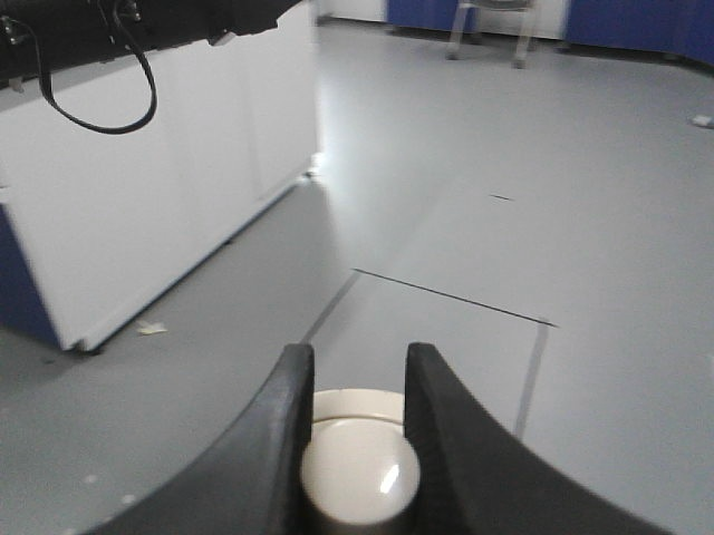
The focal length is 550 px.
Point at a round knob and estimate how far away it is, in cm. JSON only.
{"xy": [359, 474], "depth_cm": 7.5}
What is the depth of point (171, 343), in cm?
151.6
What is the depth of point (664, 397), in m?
1.34
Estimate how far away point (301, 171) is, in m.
2.22
